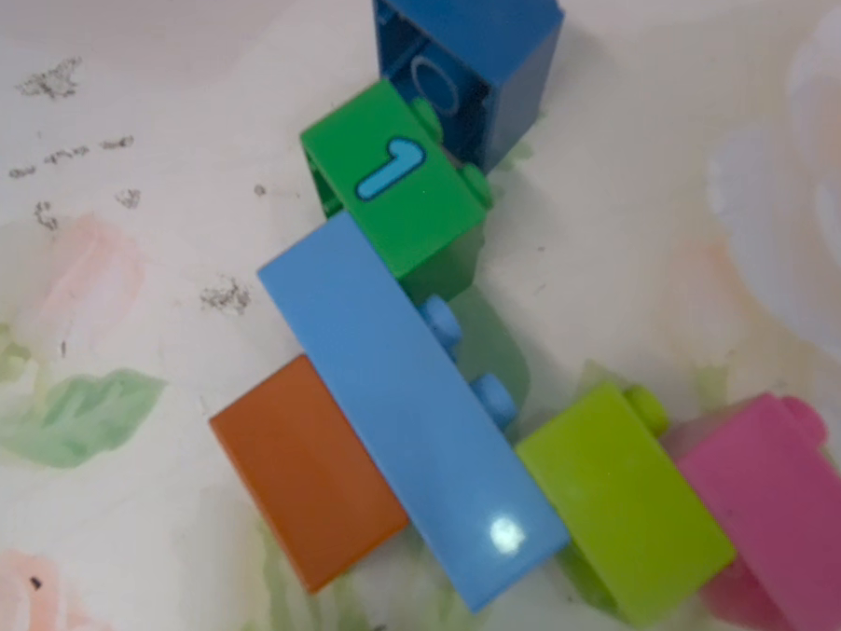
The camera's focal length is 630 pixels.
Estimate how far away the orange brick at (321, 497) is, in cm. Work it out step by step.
Actual size ≈ 3.1 cm
Opposite edges: (253, 388), (360, 558)
Apparent size = √((360 - 253)² + (558 - 388)²) = 201 px
Distance from the camera = focal length × actual size / apparent size = 630 × 3.1 / 201 = 9.7 cm
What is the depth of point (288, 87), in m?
0.149
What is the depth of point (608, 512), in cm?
9.6
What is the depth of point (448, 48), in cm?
11.3
